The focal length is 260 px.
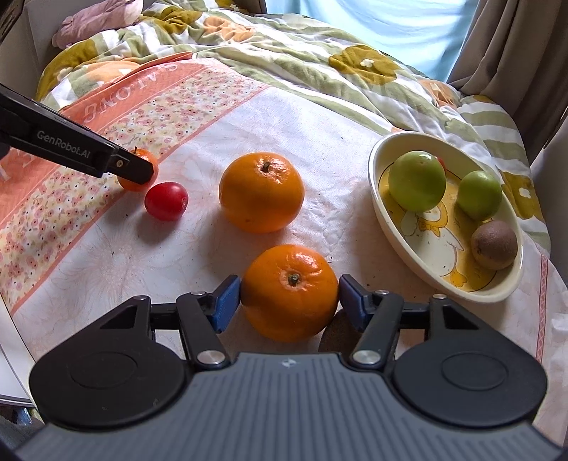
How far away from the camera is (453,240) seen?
0.22 m

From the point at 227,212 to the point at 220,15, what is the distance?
121.5 centimetres

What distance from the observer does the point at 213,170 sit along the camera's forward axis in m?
0.23

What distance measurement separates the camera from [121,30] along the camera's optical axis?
2.227 ft

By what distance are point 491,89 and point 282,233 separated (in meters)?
1.17

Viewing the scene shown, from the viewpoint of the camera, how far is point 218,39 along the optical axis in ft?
2.65

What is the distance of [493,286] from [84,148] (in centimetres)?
31.3

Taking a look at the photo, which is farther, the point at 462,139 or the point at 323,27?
the point at 323,27

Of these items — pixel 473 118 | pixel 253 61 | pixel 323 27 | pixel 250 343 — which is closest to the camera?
pixel 250 343

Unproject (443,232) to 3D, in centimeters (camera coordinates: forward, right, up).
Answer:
(22.2, 14.9, -1.3)

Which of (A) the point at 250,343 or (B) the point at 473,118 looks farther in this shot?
(B) the point at 473,118

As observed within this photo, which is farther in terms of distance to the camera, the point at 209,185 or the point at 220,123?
the point at 220,123

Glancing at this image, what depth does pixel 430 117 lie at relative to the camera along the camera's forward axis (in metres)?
0.65

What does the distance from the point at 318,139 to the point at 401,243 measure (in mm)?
154

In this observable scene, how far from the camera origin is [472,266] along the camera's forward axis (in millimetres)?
204

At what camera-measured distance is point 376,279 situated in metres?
0.19

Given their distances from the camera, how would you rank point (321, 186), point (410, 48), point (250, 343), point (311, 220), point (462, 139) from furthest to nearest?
point (410, 48), point (462, 139), point (321, 186), point (311, 220), point (250, 343)

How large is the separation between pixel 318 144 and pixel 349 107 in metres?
0.43

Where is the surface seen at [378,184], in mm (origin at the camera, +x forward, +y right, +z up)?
(237, 86, 31)

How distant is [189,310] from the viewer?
82 millimetres

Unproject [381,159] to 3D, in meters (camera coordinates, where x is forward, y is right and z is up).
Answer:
(0.240, 0.091, 0.056)

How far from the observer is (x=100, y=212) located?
0.19m

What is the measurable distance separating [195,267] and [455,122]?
2.712ft
